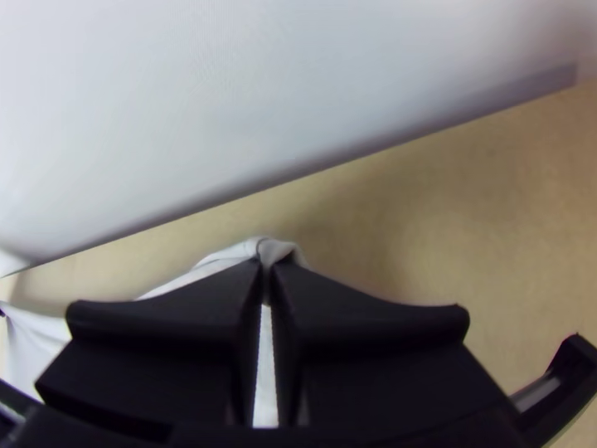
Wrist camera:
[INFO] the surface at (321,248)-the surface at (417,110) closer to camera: the surface at (321,248)
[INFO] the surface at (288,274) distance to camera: 0.08m
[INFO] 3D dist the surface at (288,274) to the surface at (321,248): 0.08m
